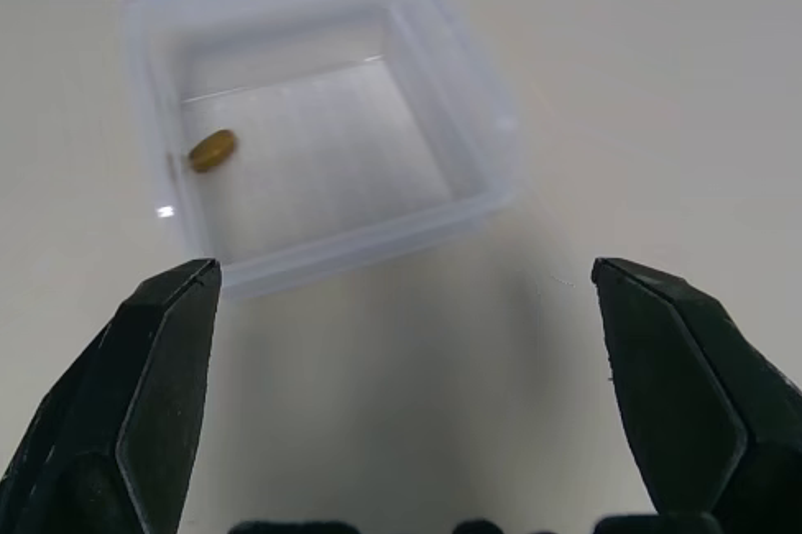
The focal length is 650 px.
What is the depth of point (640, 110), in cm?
23.8
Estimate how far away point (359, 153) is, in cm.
23.0
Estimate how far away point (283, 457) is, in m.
0.169
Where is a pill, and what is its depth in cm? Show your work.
Location: (212, 150)
Edge pixels: (193, 170), (232, 132)
Apparent size = sqrt((232 - 193)^2 + (170 - 132)^2) = 54 px
Actual size: about 1.9 cm
Distance = focal length * actual size / apparent size = 650 * 1.9 / 54 = 22.9 cm
